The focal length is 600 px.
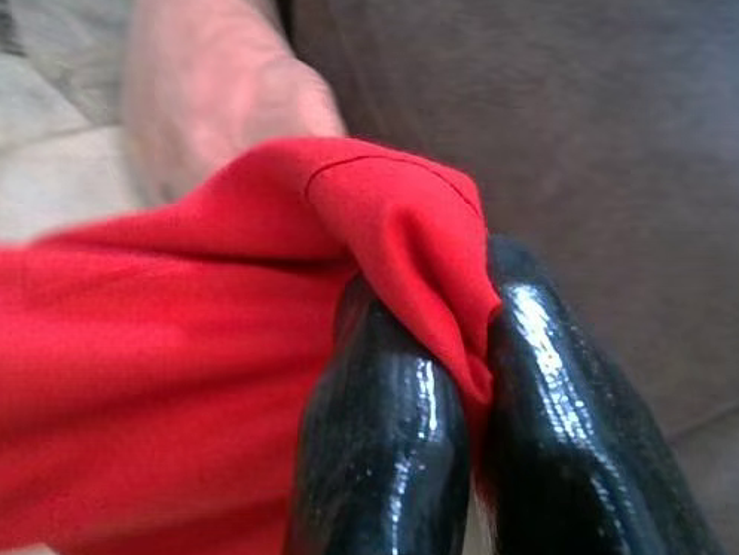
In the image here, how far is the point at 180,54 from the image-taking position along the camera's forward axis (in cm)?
60.9

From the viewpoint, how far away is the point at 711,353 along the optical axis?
392 millimetres

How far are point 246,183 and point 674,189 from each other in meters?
0.391

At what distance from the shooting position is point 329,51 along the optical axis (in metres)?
0.556

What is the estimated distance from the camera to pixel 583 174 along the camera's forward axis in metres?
0.428

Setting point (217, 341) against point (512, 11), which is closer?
point (217, 341)

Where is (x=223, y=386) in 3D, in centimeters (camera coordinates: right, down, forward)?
(-2.5, 1.8, 10.1)

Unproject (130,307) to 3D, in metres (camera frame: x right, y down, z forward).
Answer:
(-0.043, 0.005, 0.106)

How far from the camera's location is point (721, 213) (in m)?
0.414

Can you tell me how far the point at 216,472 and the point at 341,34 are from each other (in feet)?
1.659

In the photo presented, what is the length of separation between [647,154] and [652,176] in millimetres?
18

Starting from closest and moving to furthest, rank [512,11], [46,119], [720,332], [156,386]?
[156,386]
[720,332]
[512,11]
[46,119]

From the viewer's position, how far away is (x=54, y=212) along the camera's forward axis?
774 millimetres

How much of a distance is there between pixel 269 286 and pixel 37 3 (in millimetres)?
1009

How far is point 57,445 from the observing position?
0.100 m

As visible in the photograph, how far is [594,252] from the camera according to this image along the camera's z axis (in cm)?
41.6

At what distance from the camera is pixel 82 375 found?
0.098 metres

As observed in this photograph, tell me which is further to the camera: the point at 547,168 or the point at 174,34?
the point at 174,34

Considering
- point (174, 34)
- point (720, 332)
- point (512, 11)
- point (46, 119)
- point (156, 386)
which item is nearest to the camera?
point (156, 386)

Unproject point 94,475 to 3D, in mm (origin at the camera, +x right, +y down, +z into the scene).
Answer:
(-47, 34, 101)

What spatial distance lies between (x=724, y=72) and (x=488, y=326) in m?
0.503

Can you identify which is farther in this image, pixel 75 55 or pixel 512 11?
pixel 75 55
